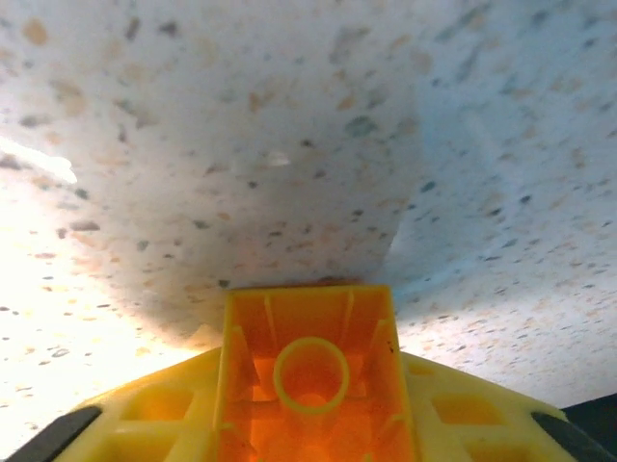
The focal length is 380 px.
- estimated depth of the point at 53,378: 9.1 cm
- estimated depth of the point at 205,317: 7.9 cm
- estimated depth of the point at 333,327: 8.1 cm
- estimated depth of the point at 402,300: 9.0 cm
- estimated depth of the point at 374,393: 7.1 cm
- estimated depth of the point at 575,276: 9.8 cm
